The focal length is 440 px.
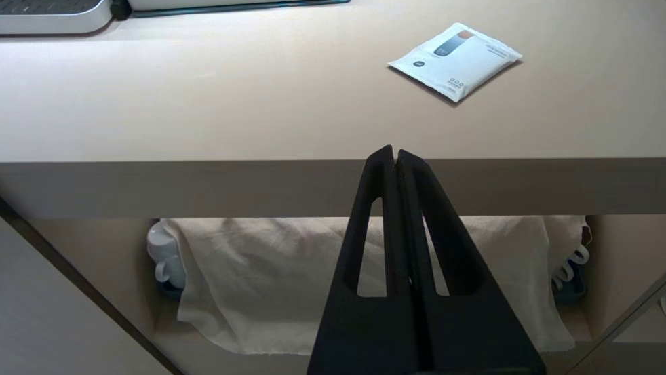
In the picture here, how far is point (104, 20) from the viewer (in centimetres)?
57.4

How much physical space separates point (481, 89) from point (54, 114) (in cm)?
44.9

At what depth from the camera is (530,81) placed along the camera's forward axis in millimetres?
462

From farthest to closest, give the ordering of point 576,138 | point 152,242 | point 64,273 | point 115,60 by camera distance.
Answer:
1. point 152,242
2. point 64,273
3. point 115,60
4. point 576,138

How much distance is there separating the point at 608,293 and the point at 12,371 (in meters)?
1.136

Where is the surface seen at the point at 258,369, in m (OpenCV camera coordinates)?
(-0.147, 0.362, 0.886)

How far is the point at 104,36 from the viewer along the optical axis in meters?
0.567

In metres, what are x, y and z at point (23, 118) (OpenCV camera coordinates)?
(-0.320, -0.072, 0.470)

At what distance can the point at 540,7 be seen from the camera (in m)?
0.561

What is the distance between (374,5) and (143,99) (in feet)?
1.041

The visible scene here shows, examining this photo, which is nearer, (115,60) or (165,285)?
(115,60)

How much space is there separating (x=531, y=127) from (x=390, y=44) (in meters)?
0.199

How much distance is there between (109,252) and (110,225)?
4.1cm

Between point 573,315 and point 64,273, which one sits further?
point 573,315

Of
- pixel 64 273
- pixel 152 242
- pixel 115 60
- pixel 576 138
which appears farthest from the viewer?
pixel 152 242

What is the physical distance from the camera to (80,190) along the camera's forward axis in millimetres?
460

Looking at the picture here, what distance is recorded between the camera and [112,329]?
2.404 feet

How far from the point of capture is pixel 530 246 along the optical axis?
0.690 m

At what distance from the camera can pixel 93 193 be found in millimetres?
462

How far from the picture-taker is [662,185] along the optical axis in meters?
0.415

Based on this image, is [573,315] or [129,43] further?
[573,315]

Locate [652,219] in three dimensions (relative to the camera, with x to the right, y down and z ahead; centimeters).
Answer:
(44.3, 4.4, 58.2)

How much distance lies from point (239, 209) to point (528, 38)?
0.395 meters
